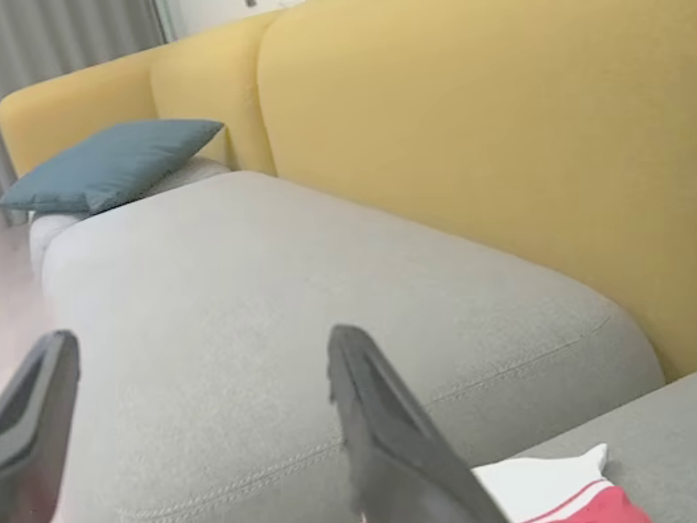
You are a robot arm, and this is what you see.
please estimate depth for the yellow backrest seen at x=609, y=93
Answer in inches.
26 inches.
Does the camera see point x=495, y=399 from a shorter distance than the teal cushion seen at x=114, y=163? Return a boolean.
True
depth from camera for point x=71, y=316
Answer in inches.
35 inches.
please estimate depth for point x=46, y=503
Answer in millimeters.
74 millimeters.
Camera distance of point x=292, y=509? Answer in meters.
0.51 meters.
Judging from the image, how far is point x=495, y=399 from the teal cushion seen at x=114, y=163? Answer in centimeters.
121 centimeters.
